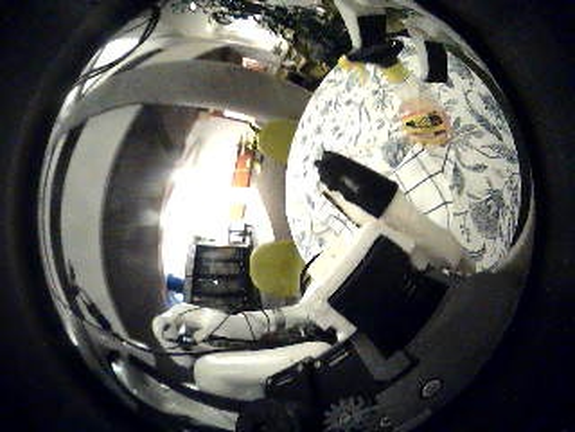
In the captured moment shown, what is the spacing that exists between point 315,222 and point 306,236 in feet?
0.599

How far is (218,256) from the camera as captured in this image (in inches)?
141.77

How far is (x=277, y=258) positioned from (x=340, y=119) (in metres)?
1.005

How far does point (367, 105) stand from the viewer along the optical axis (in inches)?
11.92

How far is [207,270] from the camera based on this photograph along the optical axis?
128.65 inches

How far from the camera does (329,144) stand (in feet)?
1.518

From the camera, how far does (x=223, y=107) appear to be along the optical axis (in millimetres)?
1255

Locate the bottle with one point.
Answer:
(426, 123)

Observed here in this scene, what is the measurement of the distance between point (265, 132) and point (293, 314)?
1.578 m

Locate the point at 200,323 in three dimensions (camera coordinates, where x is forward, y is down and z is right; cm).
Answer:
(32.6, 37.4, -29.4)

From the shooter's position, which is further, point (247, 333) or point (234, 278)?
point (234, 278)

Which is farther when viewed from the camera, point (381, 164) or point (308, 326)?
point (308, 326)

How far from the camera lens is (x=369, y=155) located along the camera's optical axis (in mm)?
313

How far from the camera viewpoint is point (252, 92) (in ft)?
3.876

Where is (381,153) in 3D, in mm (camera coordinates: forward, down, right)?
(279, -148, 237)

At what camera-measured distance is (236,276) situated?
355.2 centimetres

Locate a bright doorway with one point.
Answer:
(225,189)

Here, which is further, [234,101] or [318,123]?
[234,101]

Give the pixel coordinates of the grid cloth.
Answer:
(432, 175)

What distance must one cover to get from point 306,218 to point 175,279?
4.132 metres
